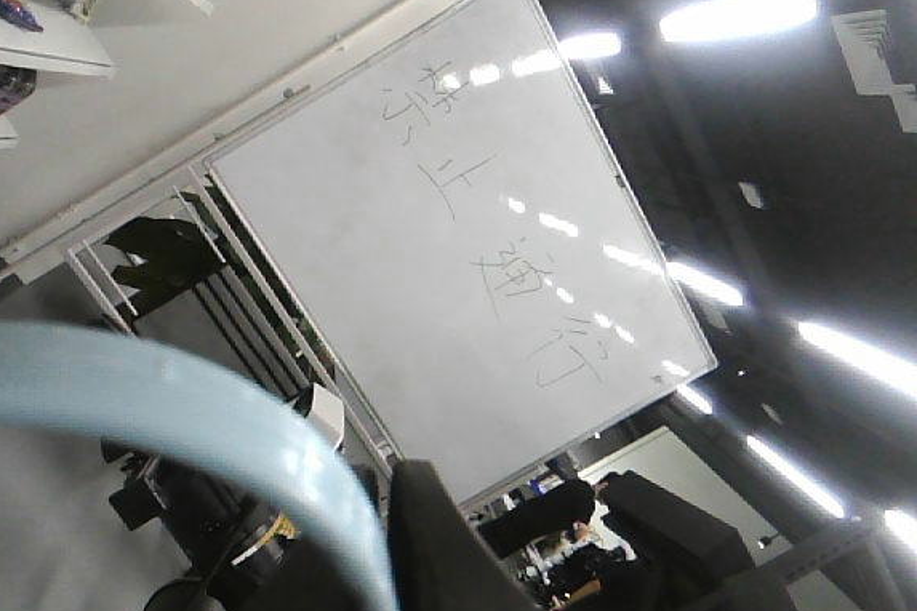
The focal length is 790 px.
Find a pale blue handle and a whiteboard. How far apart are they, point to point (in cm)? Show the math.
Pale blue handle: at (146, 395), depth ≈ 7.0 cm
Whiteboard: at (445, 215), depth ≈ 202.5 cm
Offset across the image ≈ 33.4 cm
Depth offset = 202.5 - 7.0 = 195.5 cm
Distance = sqrt(offset across the image^2 + depth offset^2) = sqrt(33.4^2 + 195.5^2) = 198.3 cm
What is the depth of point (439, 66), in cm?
194.4
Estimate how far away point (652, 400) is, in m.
2.13
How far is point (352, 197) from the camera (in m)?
1.99
